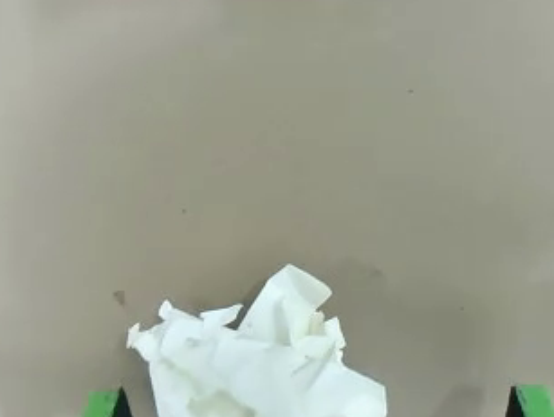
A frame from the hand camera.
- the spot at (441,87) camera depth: 121mm
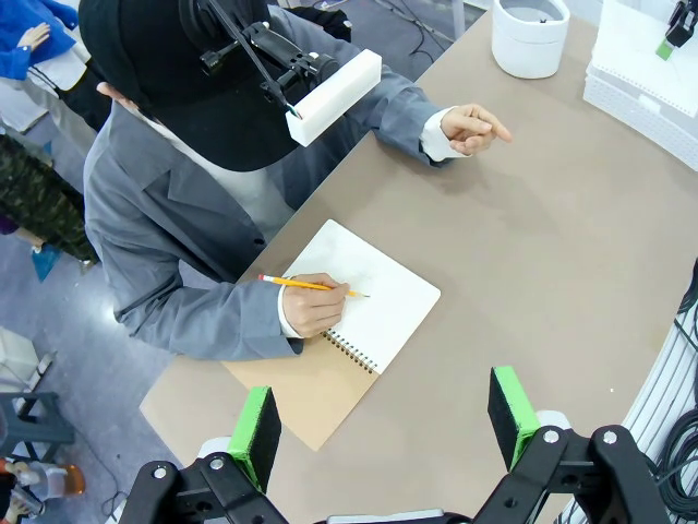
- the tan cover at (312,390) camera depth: 534mm
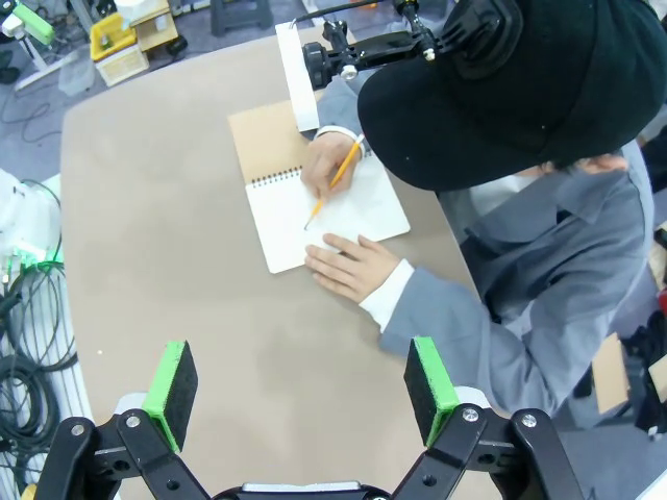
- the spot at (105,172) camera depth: 546mm
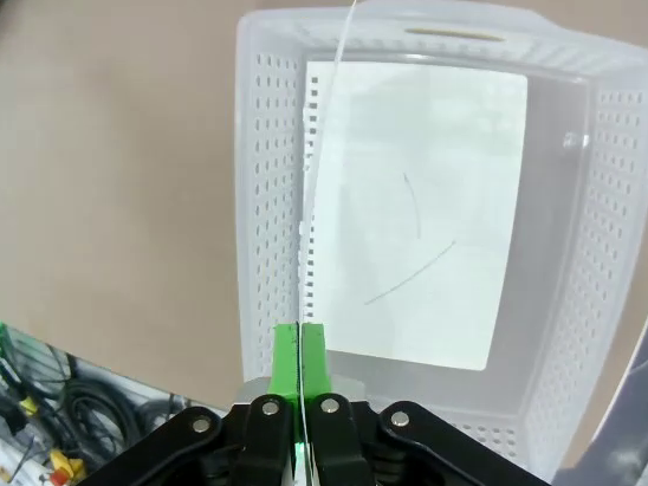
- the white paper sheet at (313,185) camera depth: 284mm
